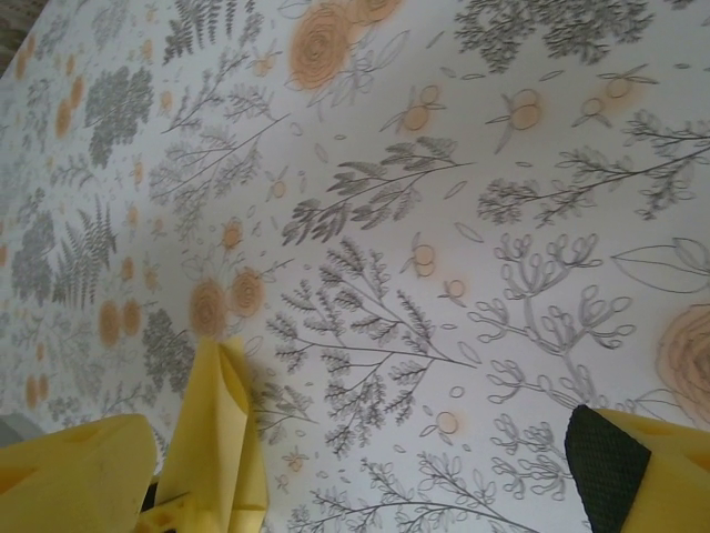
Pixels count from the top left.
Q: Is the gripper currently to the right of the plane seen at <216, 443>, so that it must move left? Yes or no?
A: yes
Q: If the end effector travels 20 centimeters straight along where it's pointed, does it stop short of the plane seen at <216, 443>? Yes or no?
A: no
